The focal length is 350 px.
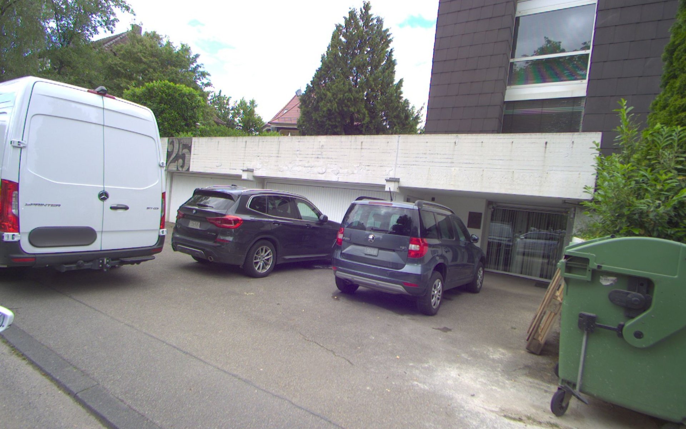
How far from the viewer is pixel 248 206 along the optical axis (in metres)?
6.43

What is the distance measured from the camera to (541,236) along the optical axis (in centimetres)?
1015

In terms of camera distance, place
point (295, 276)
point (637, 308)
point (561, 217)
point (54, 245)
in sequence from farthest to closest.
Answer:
point (561, 217)
point (295, 276)
point (54, 245)
point (637, 308)

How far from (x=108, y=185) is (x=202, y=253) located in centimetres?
188

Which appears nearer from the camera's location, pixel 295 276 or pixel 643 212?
pixel 643 212

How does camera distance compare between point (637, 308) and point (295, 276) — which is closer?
point (637, 308)

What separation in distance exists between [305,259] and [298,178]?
12.8 feet

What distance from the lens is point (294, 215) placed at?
750 cm

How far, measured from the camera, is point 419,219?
16.9ft

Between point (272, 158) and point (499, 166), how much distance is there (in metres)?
6.97

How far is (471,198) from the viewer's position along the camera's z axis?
1051cm

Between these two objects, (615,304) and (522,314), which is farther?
(522,314)

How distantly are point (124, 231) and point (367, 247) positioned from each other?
3508 millimetres

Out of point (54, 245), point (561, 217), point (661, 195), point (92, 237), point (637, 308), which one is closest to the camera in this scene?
point (637, 308)

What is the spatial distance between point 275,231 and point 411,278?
2.96 meters

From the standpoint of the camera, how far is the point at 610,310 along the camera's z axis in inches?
103

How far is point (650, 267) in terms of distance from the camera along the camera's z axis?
2.44m

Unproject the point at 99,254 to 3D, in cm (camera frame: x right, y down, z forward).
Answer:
(-323, 38, 466)

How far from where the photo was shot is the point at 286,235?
7120 millimetres

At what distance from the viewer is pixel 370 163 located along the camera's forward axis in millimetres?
9749

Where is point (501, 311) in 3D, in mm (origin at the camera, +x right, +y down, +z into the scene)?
(2707, 1446, 6096)

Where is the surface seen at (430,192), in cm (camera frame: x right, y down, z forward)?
(245, -87, 1004)

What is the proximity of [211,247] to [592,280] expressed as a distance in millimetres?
5407
